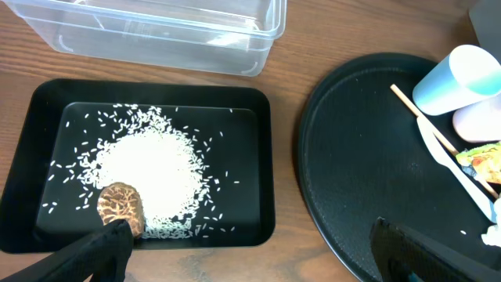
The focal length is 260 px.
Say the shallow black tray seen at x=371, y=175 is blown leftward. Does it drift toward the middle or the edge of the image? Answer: the middle
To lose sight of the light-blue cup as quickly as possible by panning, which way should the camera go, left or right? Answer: left
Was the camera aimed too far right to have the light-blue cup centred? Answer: no
